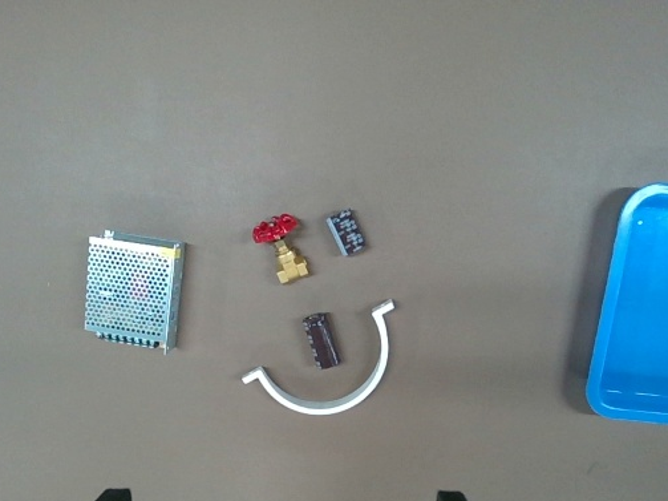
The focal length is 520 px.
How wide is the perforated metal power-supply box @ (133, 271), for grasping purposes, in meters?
0.107
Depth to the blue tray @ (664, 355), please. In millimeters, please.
602
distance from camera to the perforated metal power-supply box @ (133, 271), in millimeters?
582
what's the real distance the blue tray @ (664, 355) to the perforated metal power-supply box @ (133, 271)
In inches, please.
24.6
